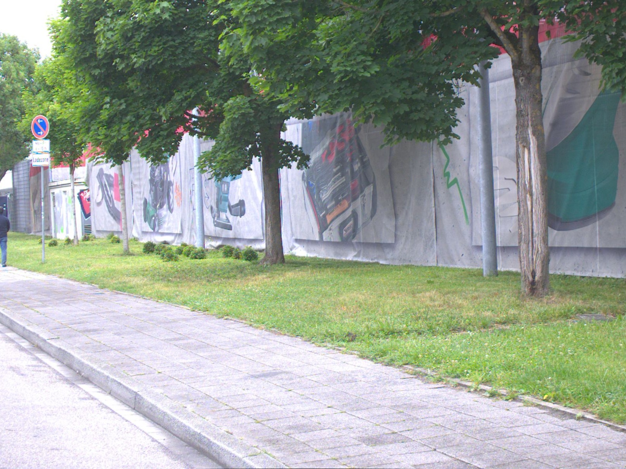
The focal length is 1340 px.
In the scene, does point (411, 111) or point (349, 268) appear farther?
point (349, 268)

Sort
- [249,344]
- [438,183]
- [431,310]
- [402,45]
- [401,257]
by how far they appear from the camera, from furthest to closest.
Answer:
[401,257]
[438,183]
[402,45]
[431,310]
[249,344]

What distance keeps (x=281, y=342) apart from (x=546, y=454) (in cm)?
634

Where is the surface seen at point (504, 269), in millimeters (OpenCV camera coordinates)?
(2763, 498, 19374)

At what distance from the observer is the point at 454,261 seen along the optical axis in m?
22.8

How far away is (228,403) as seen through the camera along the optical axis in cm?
1014

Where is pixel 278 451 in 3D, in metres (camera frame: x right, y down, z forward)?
(-0.21, 1.33, 8.23)

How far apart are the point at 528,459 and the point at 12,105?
6361 cm

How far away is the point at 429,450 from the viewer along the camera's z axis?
26.3 ft

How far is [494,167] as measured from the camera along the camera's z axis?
63.4 ft

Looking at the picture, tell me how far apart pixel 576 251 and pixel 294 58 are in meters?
5.61

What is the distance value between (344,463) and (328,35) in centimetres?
1077

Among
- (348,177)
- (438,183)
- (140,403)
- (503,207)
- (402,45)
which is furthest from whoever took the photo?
(348,177)

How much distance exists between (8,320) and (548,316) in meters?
9.18

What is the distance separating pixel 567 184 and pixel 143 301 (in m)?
6.58

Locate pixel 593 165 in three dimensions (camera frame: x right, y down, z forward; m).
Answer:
(3.82, -0.93, 18.27)

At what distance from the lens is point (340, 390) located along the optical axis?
33.9 feet

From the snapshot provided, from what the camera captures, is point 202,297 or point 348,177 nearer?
point 202,297

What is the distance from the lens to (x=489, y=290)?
1700cm

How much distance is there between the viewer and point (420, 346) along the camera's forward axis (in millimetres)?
12088

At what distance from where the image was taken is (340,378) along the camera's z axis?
434 inches

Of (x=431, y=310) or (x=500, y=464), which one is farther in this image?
(x=431, y=310)

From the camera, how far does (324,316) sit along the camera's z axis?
50.1 feet
